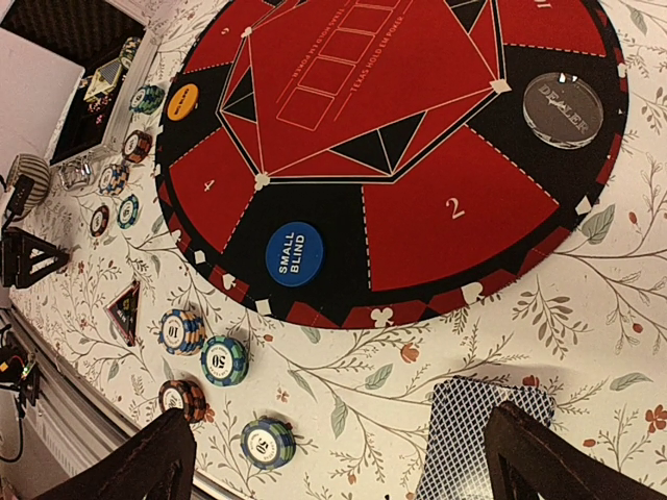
Range to the surface at (312, 445)? Reply in plain English. Answer: The camera sees the surface at (312, 445) at a depth of 0.228 meters.
the surface at (591, 423) further from lens than the surface at (116, 328) Answer: No.
How far away from the viewer does the surface at (214, 359) sit? Reply in plain English. Answer: In this image, the depth of the surface at (214, 359) is roughly 0.254 meters.
Is the surface at (595, 385) nearer than 0.07 meters to the camera or not? Answer: No.
What is the distance between the camera and the surface at (123, 138)? Reply in plain English. Answer: Along the camera's viewing axis, the surface at (123, 138) is 0.406 meters out.
Depth to the surface at (454, 81), please. Reply in plain English. Answer: Along the camera's viewing axis, the surface at (454, 81) is 0.241 meters out.
